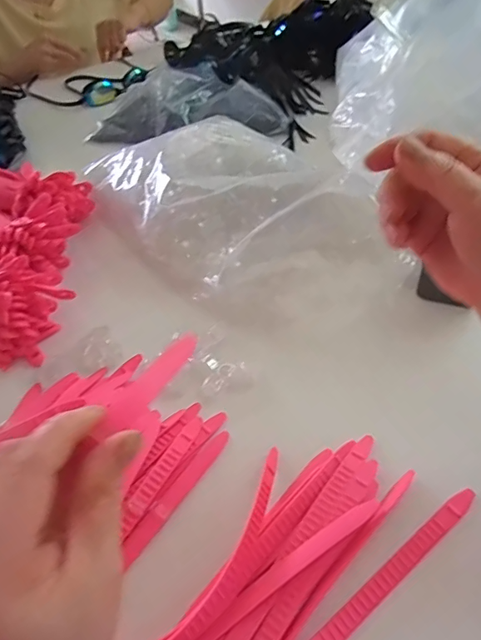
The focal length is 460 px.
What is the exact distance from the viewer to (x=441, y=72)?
0.57 metres

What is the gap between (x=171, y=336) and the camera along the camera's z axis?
0.43 meters

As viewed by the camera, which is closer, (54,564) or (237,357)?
(54,564)

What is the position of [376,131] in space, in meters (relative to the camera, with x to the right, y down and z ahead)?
(0.155, -0.215, 0.529)

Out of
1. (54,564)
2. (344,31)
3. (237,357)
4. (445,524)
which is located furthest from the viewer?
(344,31)

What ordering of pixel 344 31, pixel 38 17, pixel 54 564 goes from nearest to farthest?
pixel 54 564 < pixel 344 31 < pixel 38 17

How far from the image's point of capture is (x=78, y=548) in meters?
0.17

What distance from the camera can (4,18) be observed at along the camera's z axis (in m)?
1.12

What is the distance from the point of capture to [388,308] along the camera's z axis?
17.25 inches

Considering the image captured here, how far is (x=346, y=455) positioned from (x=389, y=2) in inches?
53.48

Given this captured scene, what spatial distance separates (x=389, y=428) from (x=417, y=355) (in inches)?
2.87

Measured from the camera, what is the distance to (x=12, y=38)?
1158mm

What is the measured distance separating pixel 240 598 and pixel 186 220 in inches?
14.50

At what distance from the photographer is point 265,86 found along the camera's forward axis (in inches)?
31.76

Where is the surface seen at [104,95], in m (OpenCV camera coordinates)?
(-0.268, -0.444, 0.916)

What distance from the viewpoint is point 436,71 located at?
0.57m

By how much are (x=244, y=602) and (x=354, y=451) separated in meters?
0.12

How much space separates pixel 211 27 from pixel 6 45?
578 millimetres

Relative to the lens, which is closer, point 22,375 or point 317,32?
point 22,375

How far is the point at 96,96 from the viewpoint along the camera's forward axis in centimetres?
91.2

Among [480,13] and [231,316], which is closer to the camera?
[231,316]

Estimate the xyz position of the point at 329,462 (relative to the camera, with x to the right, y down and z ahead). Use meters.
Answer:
(0.062, 0.100, 0.325)

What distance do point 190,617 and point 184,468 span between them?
0.336 ft
